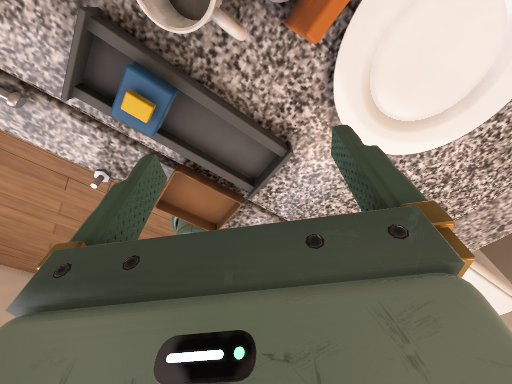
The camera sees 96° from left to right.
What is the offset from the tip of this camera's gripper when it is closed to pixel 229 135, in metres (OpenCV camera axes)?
(-0.032, -0.061, 0.200)

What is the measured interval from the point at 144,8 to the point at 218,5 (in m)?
0.073

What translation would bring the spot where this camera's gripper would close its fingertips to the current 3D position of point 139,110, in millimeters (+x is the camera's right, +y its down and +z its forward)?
(-130, -72, 124)

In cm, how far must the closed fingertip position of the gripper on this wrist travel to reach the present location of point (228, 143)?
21.7

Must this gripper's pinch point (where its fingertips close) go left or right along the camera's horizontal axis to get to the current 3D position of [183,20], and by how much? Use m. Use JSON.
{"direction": "left", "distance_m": 0.069}

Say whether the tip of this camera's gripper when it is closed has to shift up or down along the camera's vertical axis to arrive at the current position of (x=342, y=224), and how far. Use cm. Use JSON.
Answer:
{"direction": "down", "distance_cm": 3.3}

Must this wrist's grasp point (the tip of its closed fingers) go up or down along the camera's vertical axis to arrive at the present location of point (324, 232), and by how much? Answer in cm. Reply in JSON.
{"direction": "down", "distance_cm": 3.5}

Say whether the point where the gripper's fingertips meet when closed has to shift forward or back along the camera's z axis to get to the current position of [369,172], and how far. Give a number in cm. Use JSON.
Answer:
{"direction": "back", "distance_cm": 5.1}

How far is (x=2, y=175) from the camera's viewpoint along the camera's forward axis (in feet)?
4.804

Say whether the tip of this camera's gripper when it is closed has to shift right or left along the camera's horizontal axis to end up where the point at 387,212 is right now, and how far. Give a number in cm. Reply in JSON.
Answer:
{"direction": "right", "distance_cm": 4.4}

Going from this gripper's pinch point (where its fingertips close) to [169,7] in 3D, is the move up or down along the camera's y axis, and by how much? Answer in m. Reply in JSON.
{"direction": "up", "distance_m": 0.171}

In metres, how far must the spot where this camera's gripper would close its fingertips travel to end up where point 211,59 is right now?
0.210

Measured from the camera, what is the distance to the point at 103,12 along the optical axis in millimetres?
264

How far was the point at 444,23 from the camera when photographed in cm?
27.3

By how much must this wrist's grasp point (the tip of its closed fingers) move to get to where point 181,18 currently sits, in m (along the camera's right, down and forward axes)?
(-0.073, -0.163, 0.100)

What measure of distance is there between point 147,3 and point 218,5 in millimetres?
67

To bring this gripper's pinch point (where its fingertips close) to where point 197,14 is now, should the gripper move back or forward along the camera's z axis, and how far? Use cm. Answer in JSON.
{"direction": "forward", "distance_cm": 11.1}

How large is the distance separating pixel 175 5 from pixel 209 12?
0.093 m

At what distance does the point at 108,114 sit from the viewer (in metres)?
0.309

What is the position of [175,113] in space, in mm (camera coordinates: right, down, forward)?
(-114, -111, 328)
